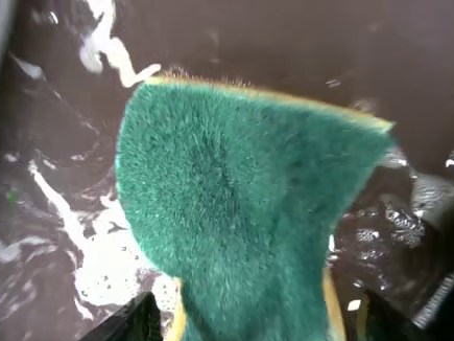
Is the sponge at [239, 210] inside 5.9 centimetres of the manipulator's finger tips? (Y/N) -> Y
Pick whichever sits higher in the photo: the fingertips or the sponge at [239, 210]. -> the sponge at [239, 210]
